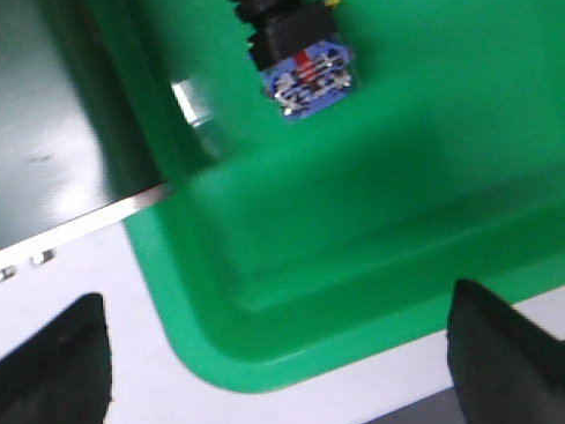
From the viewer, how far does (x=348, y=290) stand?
0.25 meters

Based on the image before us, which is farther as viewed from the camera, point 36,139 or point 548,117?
point 548,117

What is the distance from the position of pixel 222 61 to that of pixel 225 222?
0.225ft

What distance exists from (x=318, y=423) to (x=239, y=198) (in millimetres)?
110

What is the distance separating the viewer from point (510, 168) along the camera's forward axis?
252mm

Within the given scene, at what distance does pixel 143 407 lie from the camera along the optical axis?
26.2 centimetres

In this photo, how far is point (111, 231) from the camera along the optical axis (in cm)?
24.7

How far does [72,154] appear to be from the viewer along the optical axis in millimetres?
174

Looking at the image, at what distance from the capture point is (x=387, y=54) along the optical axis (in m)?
0.24

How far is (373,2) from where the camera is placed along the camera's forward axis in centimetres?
23.5

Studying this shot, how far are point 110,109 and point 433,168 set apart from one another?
0.14m

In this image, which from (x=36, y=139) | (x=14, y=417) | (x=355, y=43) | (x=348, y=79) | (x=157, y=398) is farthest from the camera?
(x=157, y=398)

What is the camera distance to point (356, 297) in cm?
24.3

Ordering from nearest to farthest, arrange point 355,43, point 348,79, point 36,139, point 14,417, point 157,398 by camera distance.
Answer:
1. point 14,417
2. point 36,139
3. point 348,79
4. point 355,43
5. point 157,398

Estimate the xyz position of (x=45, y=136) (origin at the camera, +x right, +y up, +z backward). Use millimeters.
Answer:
(-72, 23, -172)

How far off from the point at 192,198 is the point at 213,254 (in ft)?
0.09

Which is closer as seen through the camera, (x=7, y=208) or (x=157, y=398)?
(x=7, y=208)

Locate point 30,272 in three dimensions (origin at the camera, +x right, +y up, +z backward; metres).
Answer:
(-0.109, -0.026, -0.249)

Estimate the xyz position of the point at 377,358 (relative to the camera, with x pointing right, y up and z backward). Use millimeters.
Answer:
(43, -66, -264)

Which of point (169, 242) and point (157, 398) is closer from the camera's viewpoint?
point (169, 242)

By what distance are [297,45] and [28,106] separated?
95mm

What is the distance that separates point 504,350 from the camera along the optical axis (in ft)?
0.30

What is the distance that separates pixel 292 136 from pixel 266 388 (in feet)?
0.34
